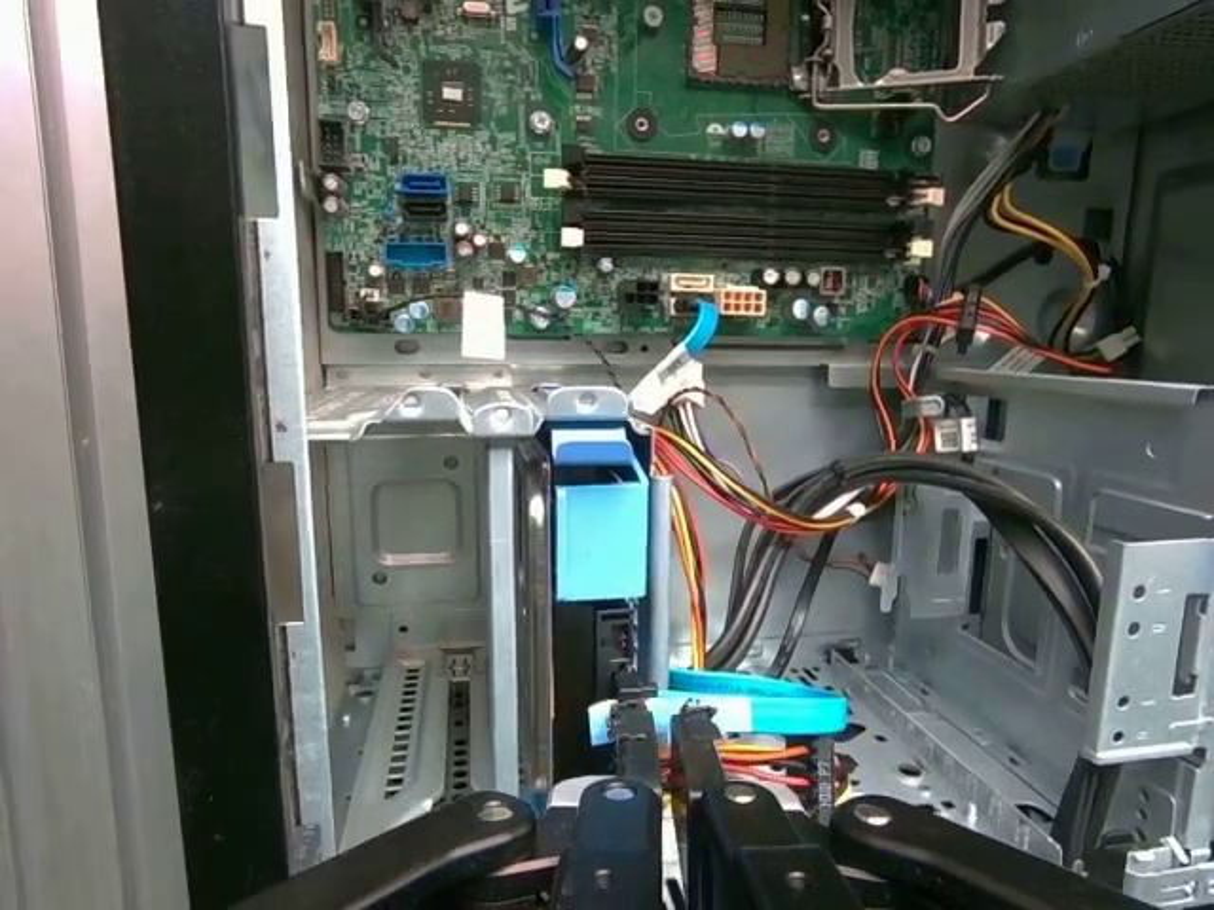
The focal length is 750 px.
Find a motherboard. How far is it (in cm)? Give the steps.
Location: (609, 165)
Edges: (315, 170), (930, 170)
Size in the image = 930 - 315 = 615 px
Actual size ~ 24.6 cm
Depth = focal length * actual size / size in the image = 750 * 24.6 / 615 = 30.0 cm
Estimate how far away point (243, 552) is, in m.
0.138
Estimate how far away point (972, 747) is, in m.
0.280
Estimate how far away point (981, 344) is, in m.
0.299
